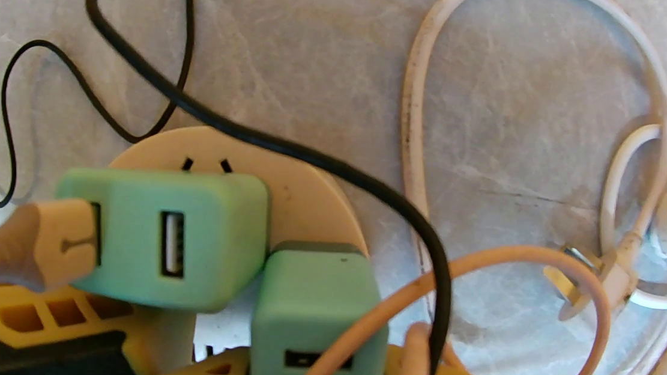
**Which of the round beige socket at (299, 176) or the loose white plug at (617, 283) would come nearer the other if slid rightward in the camera's view?
a: the loose white plug b: the round beige socket**
b

**A graduated filter darkens the photo progressively toward its bottom edge. Which of the loose white plug at (617, 283) or the round beige socket at (299, 176) gets darkened more?
a: the round beige socket b: the loose white plug**
b

**Would pushing the round beige socket at (299, 176) toward the loose white plug at (617, 283) send it rightward in this image?
a: yes b: no**
a

